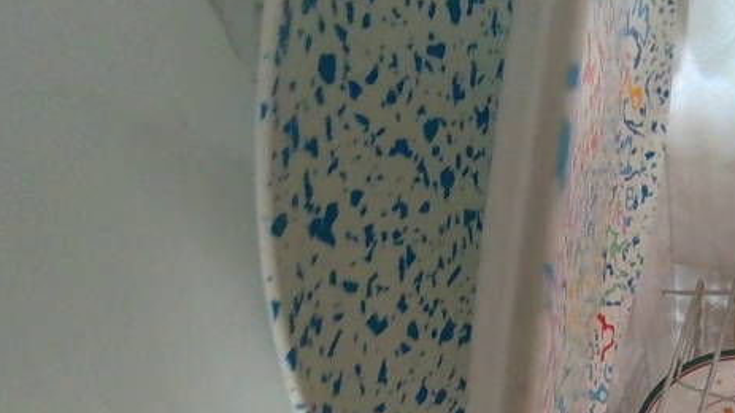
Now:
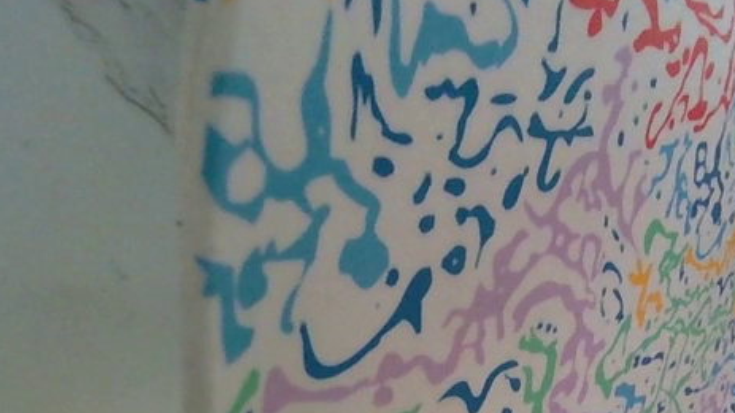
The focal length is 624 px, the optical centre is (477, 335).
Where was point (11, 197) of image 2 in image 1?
[123, 41]
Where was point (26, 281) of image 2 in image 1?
[122, 109]
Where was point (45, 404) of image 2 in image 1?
[121, 216]
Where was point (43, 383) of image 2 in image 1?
[122, 197]
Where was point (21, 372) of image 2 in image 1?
[109, 183]
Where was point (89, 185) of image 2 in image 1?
[171, 47]
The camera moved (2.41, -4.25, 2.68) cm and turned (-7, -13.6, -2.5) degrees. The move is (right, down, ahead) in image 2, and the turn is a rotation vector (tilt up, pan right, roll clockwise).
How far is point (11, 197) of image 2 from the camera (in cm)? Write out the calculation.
Same point in image 1: (123, 41)
Lens distortion: small
Corrected for the turn = (123, 41) rotated by (7, 13.6, 2.5) degrees = (296, -35)
Shift in x = 296 - 11 = 285 px
Pixels from centre = 296 - 477 = -181 px
Depth = (focal length · move right - pixels from centre · move ahead) / shift = (624 · 2.41 - (-181) · 2.68) / 285 = (1503.84 - (-485.08)) / 285 = 1988.92 / 285 = 7.0 cm
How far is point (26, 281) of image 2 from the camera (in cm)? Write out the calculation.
Same point in image 1: (122, 109)
Lens distortion: small
Corrected for the turn = (122, 109) rotated by (7, 13.6, 2.5) degrees = (296, 34)
Shift in x = 296 - 26 = 270 px
Pixels from centre = 296 - 477 = -181 px
Depth = (focal length · move right - pixels from centre · move ahead) / shift = (624 · 2.41 - (-181) · 2.68) / 270 = (1503.84 - (-485.08)) / 270 = 1988.92 / 270 = 7.4 cm
